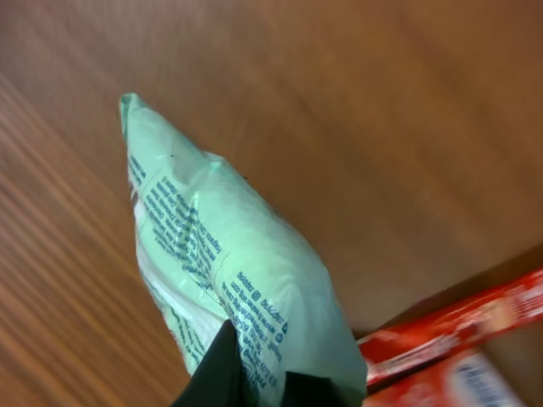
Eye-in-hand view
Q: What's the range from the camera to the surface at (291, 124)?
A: About 20.3 centimetres from the camera.
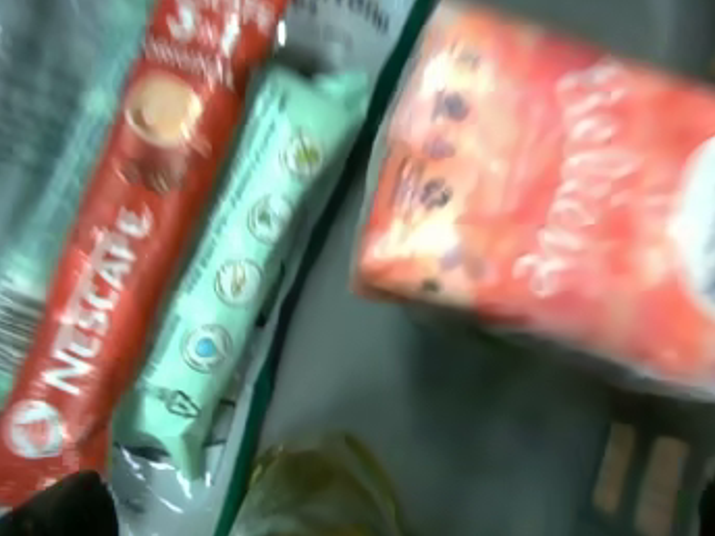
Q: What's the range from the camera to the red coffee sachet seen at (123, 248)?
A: About 16.9 centimetres from the camera.
